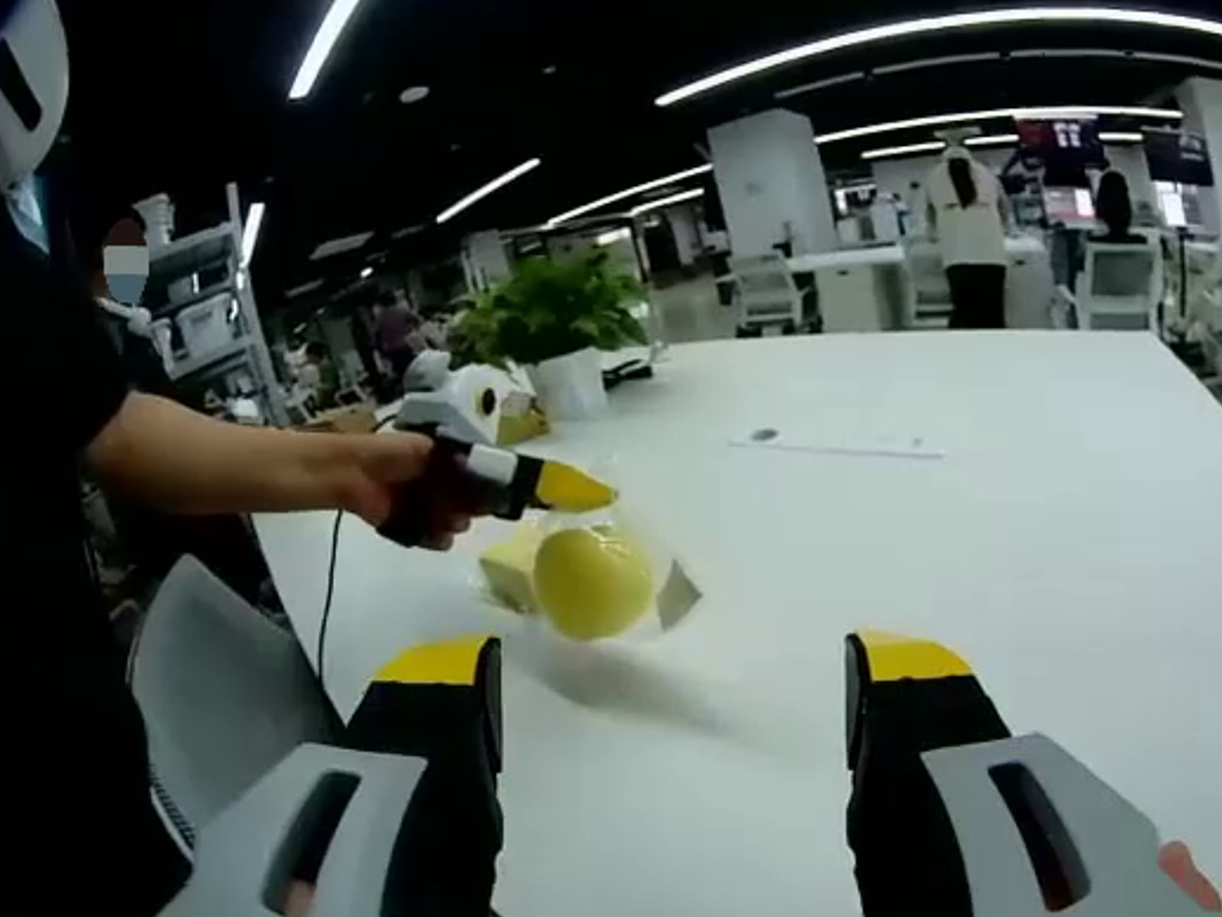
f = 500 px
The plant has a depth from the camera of 0.876 metres.
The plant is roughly 0.184 metres across.
